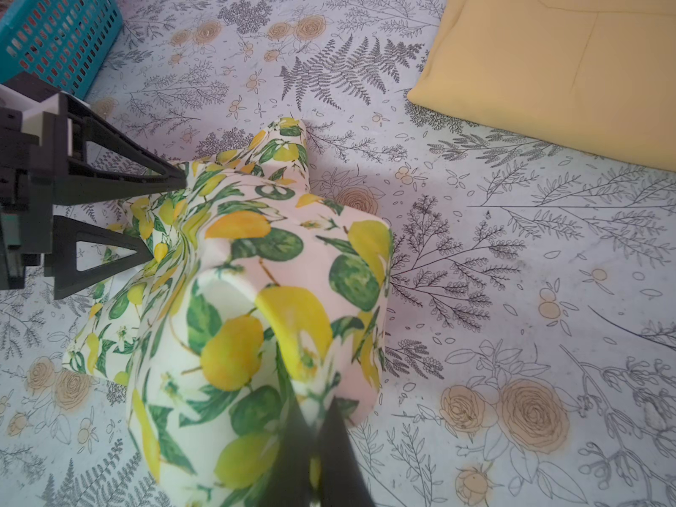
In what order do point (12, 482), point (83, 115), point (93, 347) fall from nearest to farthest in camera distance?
point (83, 115) < point (93, 347) < point (12, 482)

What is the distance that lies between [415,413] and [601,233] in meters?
0.18

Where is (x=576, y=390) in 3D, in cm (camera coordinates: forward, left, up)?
(19.5, -15.0, -8.1)

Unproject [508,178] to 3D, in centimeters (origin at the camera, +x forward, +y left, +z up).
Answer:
(24.7, -14.0, 5.9)

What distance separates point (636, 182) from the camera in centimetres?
23.3

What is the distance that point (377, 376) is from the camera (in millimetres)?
107

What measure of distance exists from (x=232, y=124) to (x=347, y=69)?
13.9 cm

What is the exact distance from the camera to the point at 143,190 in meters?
0.18

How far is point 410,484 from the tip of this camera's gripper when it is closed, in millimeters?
141

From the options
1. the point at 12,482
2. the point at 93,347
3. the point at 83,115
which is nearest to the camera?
the point at 83,115

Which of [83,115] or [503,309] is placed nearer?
[83,115]

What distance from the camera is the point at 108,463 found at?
213 mm

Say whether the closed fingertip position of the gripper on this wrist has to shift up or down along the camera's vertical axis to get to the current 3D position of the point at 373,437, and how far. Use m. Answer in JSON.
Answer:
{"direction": "down", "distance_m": 0.069}

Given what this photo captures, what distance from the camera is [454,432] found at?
7.69 inches

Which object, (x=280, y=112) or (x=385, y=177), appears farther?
(x=280, y=112)

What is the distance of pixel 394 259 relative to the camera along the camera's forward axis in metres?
0.24

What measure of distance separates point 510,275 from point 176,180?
25.3 centimetres

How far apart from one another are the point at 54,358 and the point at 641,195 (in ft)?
1.66

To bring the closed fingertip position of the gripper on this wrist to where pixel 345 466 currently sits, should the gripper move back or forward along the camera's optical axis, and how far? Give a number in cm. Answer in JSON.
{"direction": "back", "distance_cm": 3.0}

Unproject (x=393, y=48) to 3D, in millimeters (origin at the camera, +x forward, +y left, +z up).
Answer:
(310, -58, 209)

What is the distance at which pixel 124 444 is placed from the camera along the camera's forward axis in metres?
0.22

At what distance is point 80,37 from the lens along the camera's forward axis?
1.097 ft

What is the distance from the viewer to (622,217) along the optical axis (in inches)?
8.90

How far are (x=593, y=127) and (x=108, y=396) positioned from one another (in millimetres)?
439

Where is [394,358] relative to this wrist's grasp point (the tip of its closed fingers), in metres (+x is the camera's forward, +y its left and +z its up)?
(0.118, -0.049, -0.023)

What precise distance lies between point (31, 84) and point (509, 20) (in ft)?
1.25

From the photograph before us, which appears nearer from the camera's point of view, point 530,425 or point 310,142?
point 530,425
